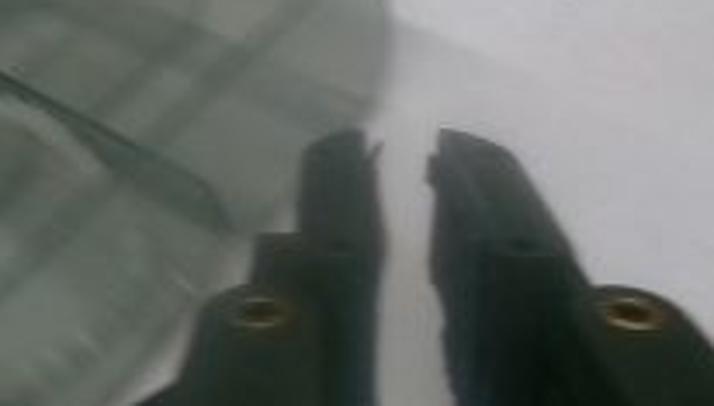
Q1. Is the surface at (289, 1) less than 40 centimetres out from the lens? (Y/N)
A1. Y.

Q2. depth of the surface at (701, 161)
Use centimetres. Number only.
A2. 16.2

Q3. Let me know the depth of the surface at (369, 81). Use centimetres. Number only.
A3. 18.7

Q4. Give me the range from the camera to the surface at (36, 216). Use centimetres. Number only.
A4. 17.1

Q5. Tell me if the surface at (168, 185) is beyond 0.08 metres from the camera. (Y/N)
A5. Y.

